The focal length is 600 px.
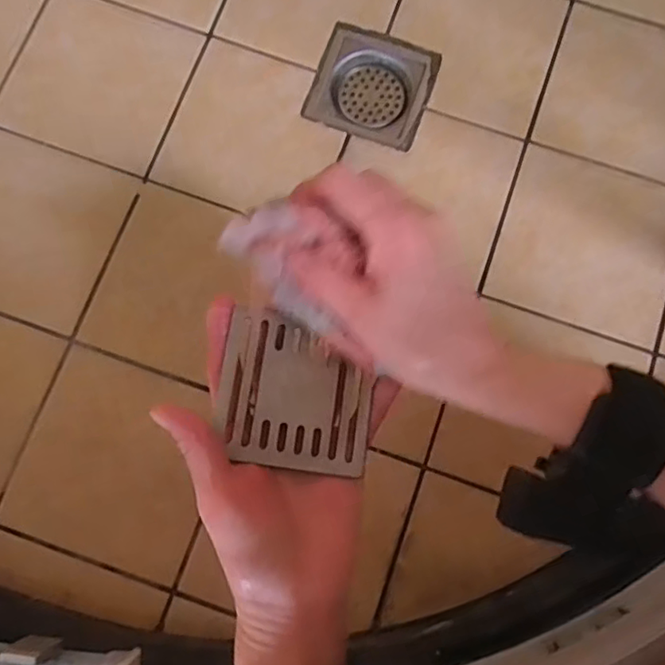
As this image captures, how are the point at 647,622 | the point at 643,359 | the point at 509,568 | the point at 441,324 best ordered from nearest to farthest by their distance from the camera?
the point at 441,324 → the point at 647,622 → the point at 509,568 → the point at 643,359

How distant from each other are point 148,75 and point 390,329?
15.21 inches

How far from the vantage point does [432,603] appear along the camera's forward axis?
0.448 meters

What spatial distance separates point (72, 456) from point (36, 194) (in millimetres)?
221

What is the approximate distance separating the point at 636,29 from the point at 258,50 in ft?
1.110

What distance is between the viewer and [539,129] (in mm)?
529

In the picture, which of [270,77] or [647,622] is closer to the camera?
[647,622]

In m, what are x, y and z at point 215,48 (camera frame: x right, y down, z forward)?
(-0.104, -0.254, 0.540)

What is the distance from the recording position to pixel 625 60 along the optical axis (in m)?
0.529

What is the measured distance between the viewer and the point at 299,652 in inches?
10.57

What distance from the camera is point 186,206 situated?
0.510m

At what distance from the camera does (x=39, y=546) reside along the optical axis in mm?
454

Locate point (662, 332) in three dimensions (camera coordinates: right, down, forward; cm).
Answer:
(26.9, 0.0, 49.1)

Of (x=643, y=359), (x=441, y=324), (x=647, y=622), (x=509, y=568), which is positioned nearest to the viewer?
(x=441, y=324)

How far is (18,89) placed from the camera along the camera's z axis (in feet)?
1.734

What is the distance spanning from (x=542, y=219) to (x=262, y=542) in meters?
0.375

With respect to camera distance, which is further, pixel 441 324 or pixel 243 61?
pixel 243 61

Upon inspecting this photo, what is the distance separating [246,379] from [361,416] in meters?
0.063

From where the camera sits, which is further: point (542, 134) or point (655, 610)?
point (542, 134)

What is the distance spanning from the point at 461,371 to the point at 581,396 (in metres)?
0.053

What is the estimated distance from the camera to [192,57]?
53.7 cm

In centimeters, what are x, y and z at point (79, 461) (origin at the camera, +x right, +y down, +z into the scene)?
(-19.8, 10.1, 47.0)

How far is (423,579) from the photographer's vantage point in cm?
45.3
